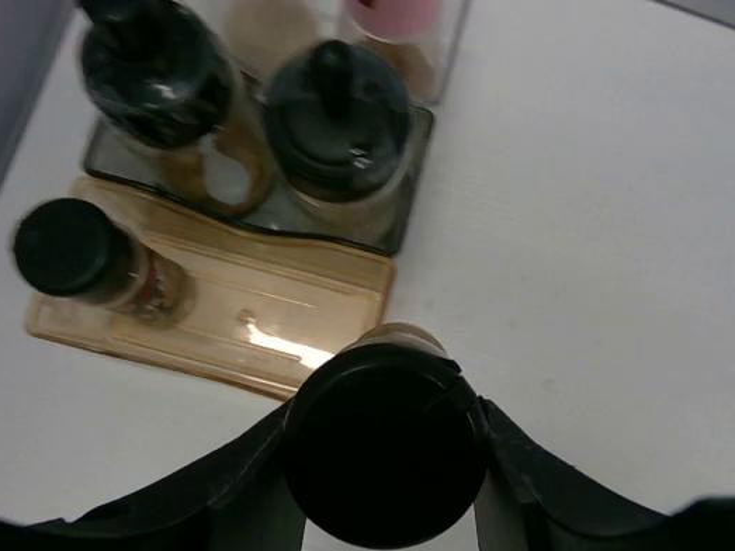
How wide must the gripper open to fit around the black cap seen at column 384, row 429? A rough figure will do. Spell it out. Four centimetres
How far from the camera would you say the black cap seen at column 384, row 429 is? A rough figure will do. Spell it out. Eleven centimetres
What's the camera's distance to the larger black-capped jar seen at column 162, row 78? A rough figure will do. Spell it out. Twenty-two centimetres
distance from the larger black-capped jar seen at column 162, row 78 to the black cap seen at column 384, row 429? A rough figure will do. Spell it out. Nineteen centimetres
